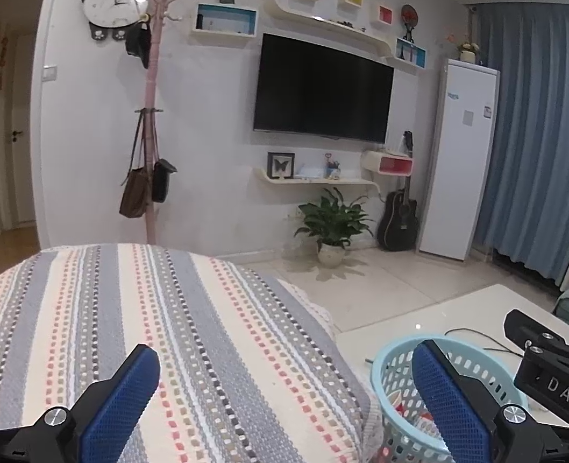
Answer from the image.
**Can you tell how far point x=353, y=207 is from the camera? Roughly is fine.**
235 centimetres

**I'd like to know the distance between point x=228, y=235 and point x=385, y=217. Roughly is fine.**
135 centimetres

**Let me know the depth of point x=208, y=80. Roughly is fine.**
180 centimetres

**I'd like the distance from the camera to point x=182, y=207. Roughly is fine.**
199 centimetres

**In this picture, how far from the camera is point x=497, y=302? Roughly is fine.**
120 centimetres

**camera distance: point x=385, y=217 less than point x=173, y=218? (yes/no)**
no

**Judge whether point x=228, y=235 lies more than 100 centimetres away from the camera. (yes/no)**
yes

